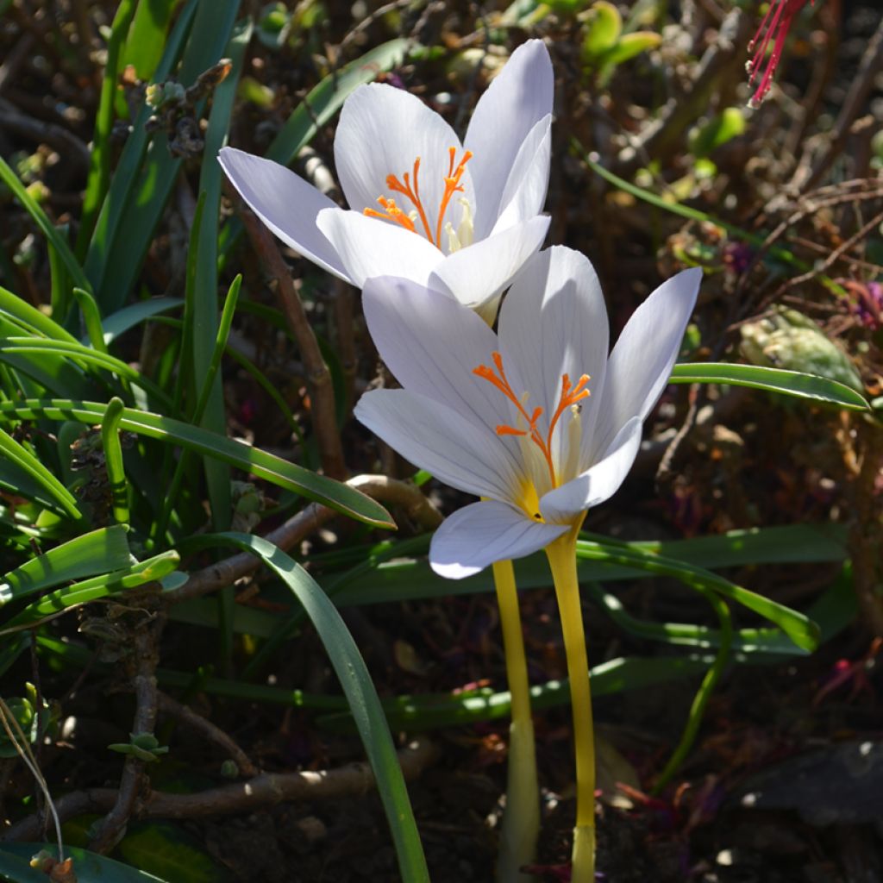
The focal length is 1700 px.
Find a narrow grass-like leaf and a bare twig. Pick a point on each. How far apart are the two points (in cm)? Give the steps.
Narrow grass-like leaf: pixel (710, 583), depth ≈ 32.1 cm
Bare twig: pixel (303, 346), depth ≈ 32.9 cm
Difference across the image ≈ 9.0 cm
Depth difference = 32.9 - 32.1 = 0.8 cm
Straight-line distance = √(difference across the image² + depth difference²) = √(9.0² + 0.8²) = 9.0 cm
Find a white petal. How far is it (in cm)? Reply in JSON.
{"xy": [556, 337], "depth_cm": 28.3}
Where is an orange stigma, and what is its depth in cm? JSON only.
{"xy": [532, 417], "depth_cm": 28.1}
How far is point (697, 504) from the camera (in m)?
0.41
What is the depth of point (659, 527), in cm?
43.1
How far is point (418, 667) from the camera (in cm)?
37.8
